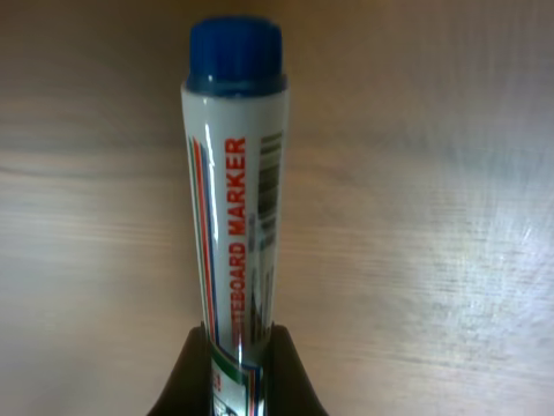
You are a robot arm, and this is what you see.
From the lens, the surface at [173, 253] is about fourteen centimetres away.
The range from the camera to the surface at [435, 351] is fourteen centimetres.
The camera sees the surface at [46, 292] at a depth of seventeen centimetres.
